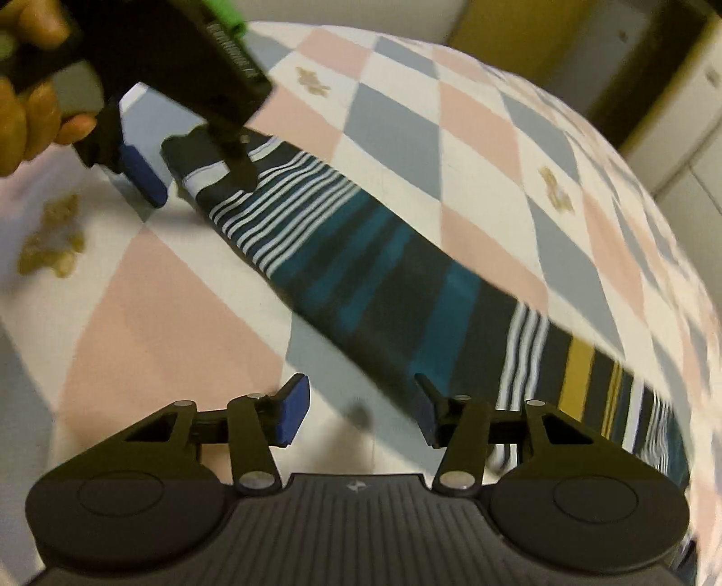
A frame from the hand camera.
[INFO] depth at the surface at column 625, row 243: 440 mm.
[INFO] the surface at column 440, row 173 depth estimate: 340 mm.
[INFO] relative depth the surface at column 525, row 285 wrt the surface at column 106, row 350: 151 mm.
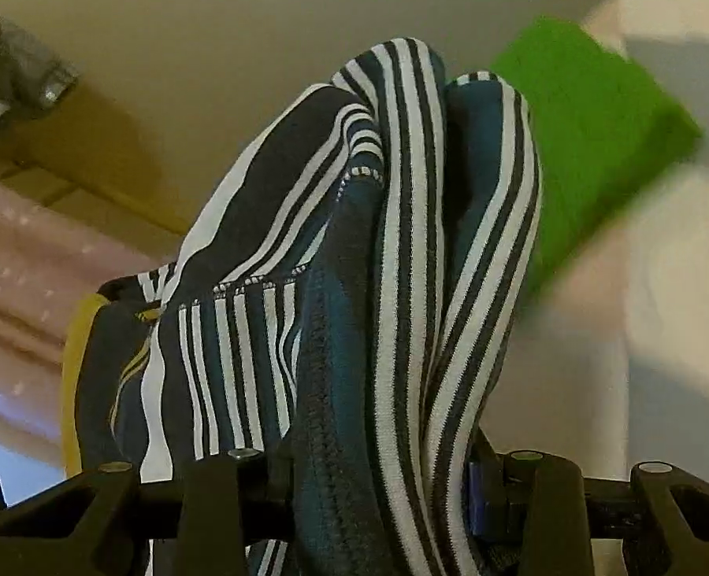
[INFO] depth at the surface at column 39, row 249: 985 mm.
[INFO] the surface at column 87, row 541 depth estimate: 65 mm.
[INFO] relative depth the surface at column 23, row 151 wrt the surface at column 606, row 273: 903 mm.
